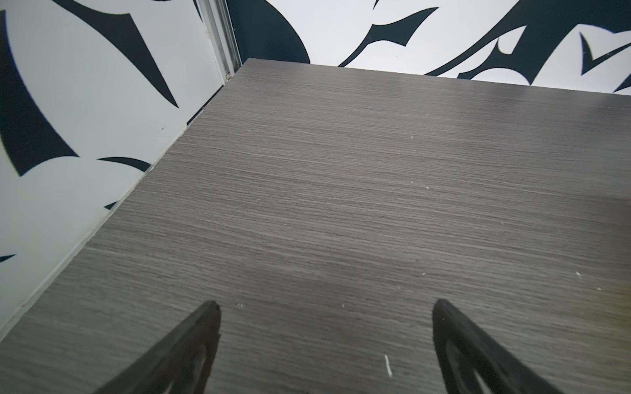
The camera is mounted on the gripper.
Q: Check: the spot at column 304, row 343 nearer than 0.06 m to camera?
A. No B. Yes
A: A.
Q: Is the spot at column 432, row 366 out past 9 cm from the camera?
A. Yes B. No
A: A.
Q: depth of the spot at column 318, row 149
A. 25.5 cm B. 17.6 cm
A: A.
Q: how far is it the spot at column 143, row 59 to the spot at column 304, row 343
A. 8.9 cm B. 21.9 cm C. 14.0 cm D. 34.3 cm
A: D.
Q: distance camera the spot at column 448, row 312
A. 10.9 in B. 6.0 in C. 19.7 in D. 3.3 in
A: D.
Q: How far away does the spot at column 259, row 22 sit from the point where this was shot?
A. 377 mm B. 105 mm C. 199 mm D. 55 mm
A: A.
